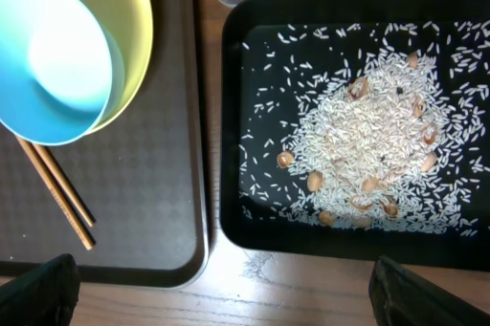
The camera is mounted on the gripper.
**how far forward must the claw go to be level with the yellow plate at (123, 15)
No need to be exact.**
9 inches

**Which way must you shift to be aligned with the shallow black rectangular tray at (487, 252): left or right?**
right

**For alignment with the light blue bowl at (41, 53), how should the TCP move sideways and vertically in the tool frame? No need to be exact.**
left 7 inches and up 2 inches

